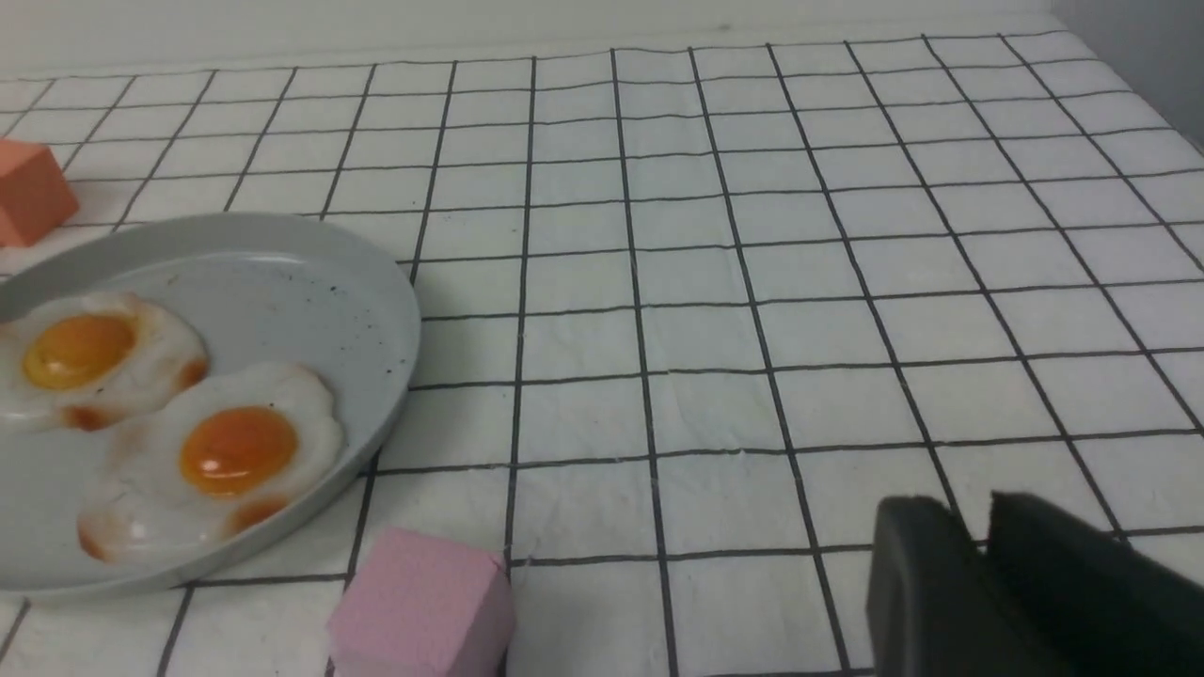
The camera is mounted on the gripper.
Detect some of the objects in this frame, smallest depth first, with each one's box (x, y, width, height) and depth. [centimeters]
pink block: [327, 528, 188, 149], 21.7 cm
fried egg: [77, 362, 266, 202], 28.3 cm
fried egg: [0, 291, 208, 141], 32.1 cm
gray plate: [0, 213, 420, 387], 36.1 cm
orange block: [0, 138, 79, 109], 38.9 cm

